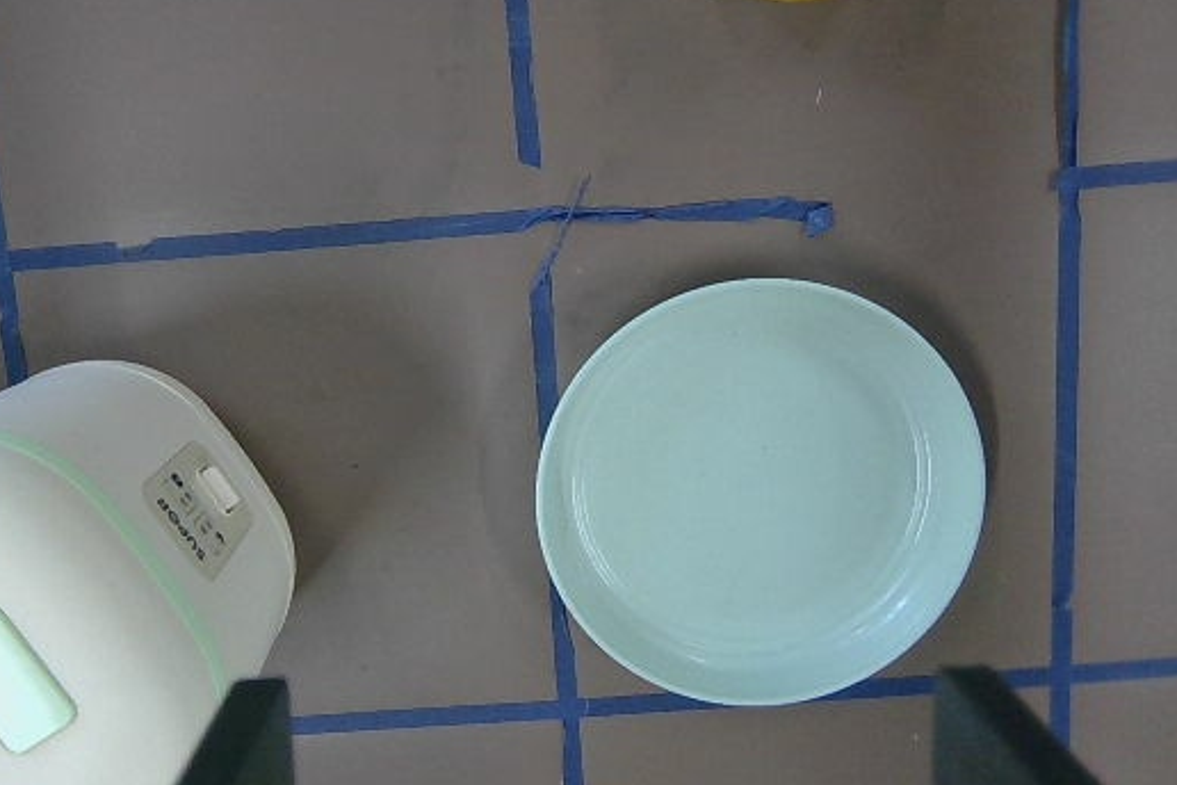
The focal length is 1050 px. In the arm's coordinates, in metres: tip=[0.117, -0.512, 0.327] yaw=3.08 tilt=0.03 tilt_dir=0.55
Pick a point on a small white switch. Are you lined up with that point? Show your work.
Small white switch: at (220, 491)
Going straight down, the gripper lands at: (572, 359)
Gap right in the picture ≈ -0.142 m
Gap up in the picture ≈ -0.039 m
Picture right, in the arm's axes = (cos(yaw), sin(yaw)) = (cos(3.08), sin(3.08)) = (-0.998, 0.062)
Picture up, in the arm's axes = (-sin(yaw), cos(yaw)) = (-0.062, -0.998)
Move = gap right * picture right + gap up * picture up = -0.142 * (-0.998, 0.062) + (-0.039) * (-0.062, -0.998) = (0.144, 0.030) m
Target = tip + move = (0.117, -0.512) + (0.144, 0.030) = (0.261, -0.482) m
Distance to move = sqrt(0.144^2 + 0.030^2) = 0.147 m
Lined up (within 0.02 m)? 0.147 >= 0.02, so no
